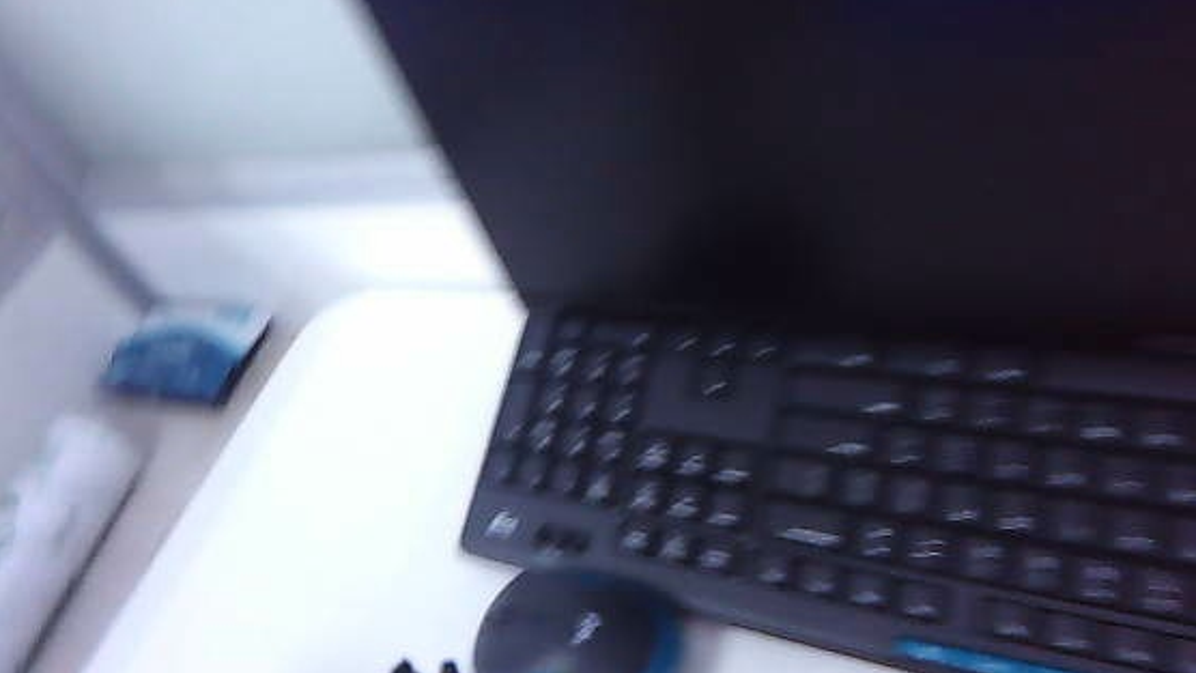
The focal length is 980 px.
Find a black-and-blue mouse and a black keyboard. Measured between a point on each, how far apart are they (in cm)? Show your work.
Black-and-blue mouse: pixel (579, 641), depth ~ 40.6 cm
Black keyboard: pixel (859, 474), depth ~ 40.1 cm
Gap across the image ~ 13.4 cm
Depth gap = 40.6 - 40.1 = 0.5 cm
Total distance = sqrt(gap across the image**2 + depth gap**2) = sqrt(13.4**2 + 0.5**2) = 13.4 cm
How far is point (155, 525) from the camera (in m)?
0.68
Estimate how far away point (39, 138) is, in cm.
71.6
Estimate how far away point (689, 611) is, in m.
0.42
